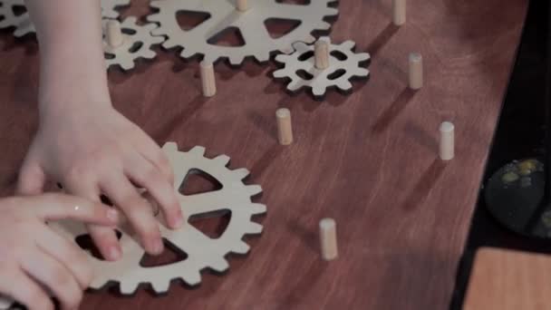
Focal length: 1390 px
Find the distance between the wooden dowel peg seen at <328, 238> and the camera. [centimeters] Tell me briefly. Approximately 131 cm.
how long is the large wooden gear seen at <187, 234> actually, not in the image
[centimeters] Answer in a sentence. I'd say 19 cm.
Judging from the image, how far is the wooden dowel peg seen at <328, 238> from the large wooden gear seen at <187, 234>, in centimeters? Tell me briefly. 15 cm or so.
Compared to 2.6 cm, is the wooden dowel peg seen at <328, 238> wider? No
